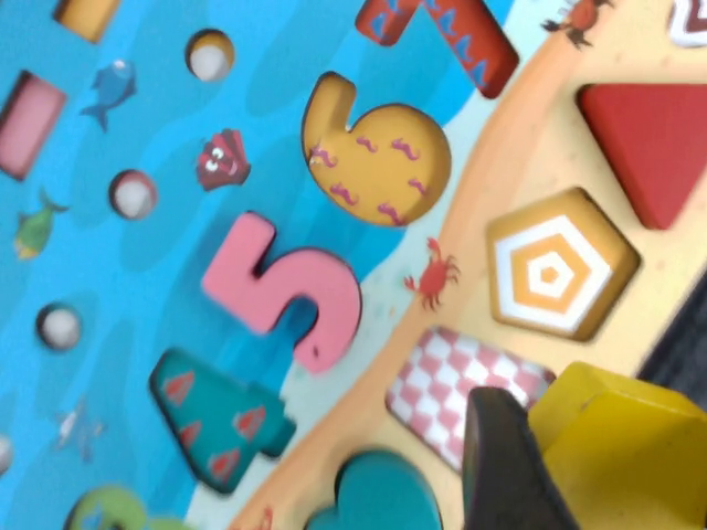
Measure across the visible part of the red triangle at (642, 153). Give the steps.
Physical size ≈ 3.1 cm
Edge pixels: (642, 85), (642, 222)
Apparent size = 222 - 85 = 137 px
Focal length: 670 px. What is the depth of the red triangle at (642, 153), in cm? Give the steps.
Distance from the camera = focal length × physical size / apparent size = 670 × 3.1 / 137 = 15.2 cm
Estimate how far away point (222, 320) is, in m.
0.167
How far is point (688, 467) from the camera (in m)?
0.111
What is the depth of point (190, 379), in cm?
17.0
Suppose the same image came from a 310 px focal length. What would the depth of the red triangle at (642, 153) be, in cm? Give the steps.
Distance from the camera = focal length × physical size / apparent size = 310 × 3.1 / 137 = 7.0 cm
